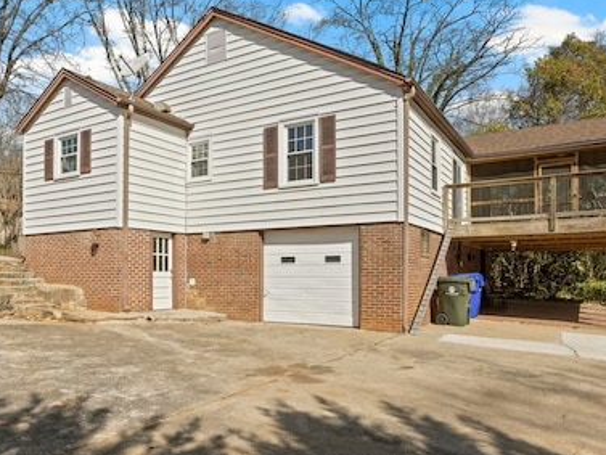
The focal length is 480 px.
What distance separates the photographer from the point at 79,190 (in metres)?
12.4

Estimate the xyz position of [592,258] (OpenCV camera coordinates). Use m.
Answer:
(12.67, 1.47, 22.81)

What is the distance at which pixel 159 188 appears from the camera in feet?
41.9

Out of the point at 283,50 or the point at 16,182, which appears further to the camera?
the point at 16,182

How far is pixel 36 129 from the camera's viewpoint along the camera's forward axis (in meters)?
13.7

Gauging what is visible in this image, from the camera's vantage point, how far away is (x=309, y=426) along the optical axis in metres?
4.34

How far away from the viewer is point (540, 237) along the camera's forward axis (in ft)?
45.3

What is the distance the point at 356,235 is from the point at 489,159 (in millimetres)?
8879

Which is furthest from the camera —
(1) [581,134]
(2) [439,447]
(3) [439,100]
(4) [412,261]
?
(3) [439,100]

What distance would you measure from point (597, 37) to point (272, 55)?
2597 cm

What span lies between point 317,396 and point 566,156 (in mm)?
15883

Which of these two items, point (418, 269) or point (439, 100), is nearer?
point (418, 269)

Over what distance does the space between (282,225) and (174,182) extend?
11.6ft

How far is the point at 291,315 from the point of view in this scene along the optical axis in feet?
39.8

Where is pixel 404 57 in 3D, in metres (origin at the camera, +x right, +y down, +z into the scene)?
(5.43, -9.33, 28.26)

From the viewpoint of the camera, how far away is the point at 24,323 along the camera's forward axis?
9712mm

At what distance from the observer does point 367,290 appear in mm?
11292

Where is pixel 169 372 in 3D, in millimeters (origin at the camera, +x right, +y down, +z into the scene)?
(-1817, 1968, 6158)

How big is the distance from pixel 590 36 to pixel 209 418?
34.2m

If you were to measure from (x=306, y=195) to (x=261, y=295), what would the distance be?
9.32 feet

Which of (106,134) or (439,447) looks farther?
(106,134)

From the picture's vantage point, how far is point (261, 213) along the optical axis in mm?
12521

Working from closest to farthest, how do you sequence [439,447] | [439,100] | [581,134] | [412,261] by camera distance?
[439,447], [412,261], [581,134], [439,100]
